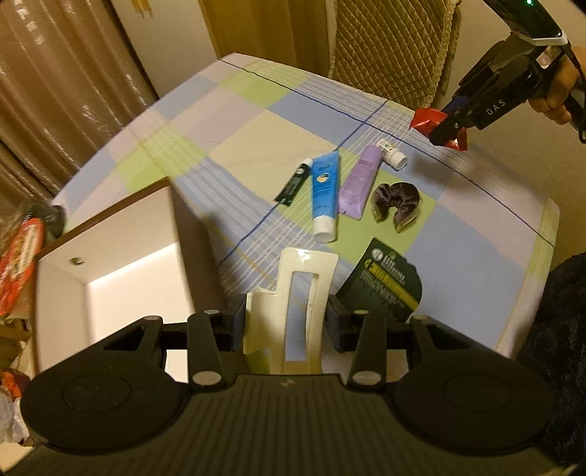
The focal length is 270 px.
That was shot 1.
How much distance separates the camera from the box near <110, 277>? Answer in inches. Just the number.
13.6
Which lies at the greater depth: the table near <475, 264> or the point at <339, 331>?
table near <475, 264>
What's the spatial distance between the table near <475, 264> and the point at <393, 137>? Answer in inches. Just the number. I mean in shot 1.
9.2
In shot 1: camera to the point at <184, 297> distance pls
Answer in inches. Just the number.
12.6
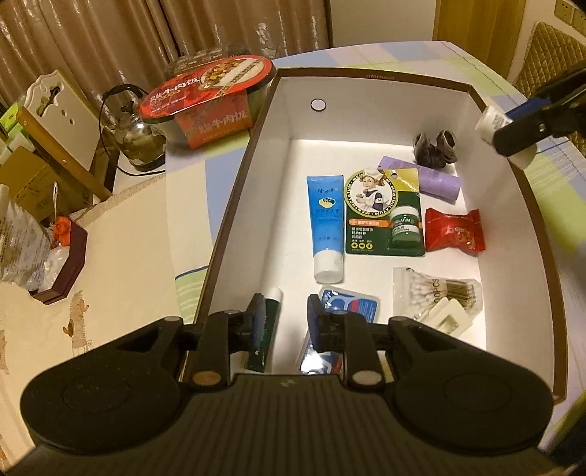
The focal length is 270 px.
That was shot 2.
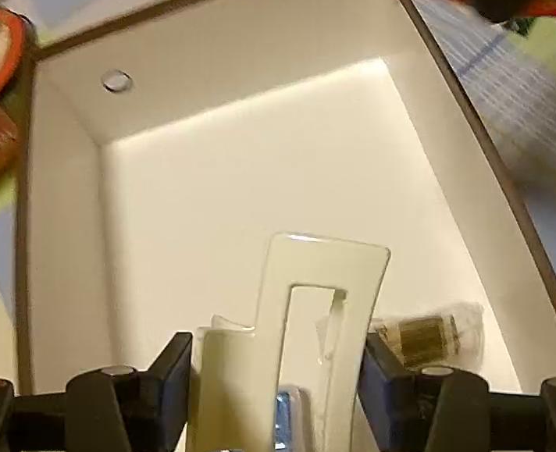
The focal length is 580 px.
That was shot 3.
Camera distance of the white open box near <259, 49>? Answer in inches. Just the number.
15.7
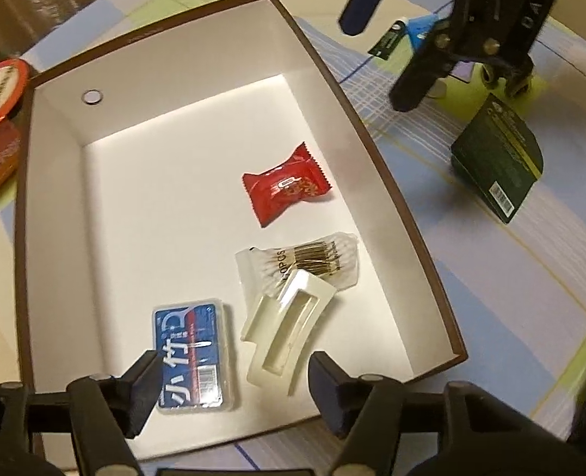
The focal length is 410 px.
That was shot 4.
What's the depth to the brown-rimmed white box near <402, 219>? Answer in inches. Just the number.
8.7
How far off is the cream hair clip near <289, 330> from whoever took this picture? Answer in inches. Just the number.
10.8
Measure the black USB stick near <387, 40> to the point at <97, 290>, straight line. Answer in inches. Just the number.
16.1
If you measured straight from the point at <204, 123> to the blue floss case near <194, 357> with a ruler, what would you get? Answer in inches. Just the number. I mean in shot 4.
9.3
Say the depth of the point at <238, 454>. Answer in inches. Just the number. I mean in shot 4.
10.5
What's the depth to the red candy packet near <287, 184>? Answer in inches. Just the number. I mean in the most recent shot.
12.9
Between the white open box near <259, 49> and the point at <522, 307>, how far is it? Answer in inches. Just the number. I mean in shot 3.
9.8
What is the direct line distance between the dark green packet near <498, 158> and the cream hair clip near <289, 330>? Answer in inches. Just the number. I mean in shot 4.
9.5
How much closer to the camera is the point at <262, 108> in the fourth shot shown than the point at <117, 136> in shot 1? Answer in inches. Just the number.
4.7
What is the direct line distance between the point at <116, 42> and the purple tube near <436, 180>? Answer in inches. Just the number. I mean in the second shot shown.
57.3
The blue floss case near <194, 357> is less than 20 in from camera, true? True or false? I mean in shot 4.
true
